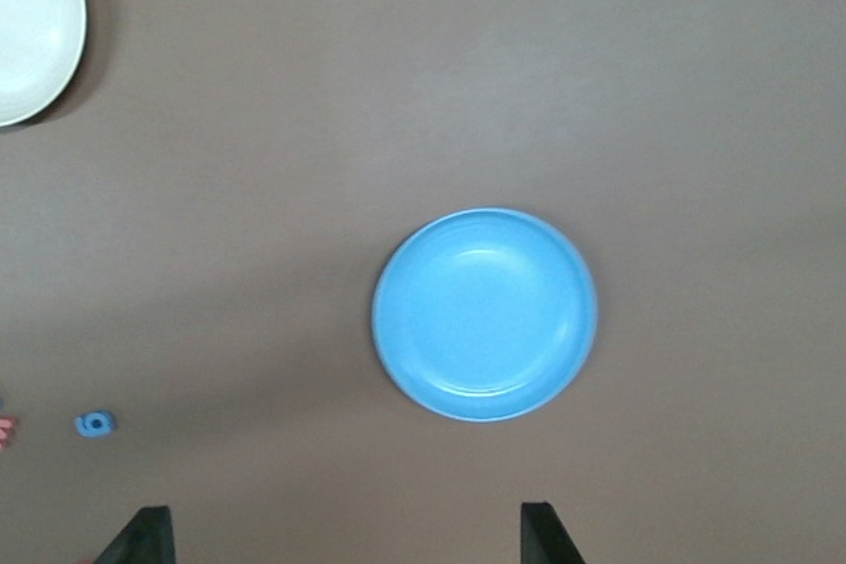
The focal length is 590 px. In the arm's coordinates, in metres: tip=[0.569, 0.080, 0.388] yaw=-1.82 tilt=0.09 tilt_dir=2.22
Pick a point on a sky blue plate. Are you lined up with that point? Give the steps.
Sky blue plate: pixel (483, 322)
Going straight down, the gripper lands at: (395, 285)
Gap right in the picture ≈ 0.082 m
Gap up in the picture ≈ -0.037 m
Picture right, in the arm's axes = (cos(yaw), sin(yaw)) = (cos(-1.82), sin(-1.82)) = (-0.247, -0.969)
Picture up, in the arm's axes = (-sin(yaw), cos(yaw)) = (0.969, -0.247)
Move = gap right × picture right + gap up × picture up = 0.082 × (-0.247, -0.969) + (-0.037) × (0.969, -0.247) = (-0.056, -0.070) m
New position = tip + move = (0.569, 0.080) + (-0.056, -0.070) = (0.513, 0.010) m
Distance to move = √((-0.056)² + (-0.070)²) = 0.090 m
Lined up (within 0.02 m)? 0.090 ≥ 0.02, so no
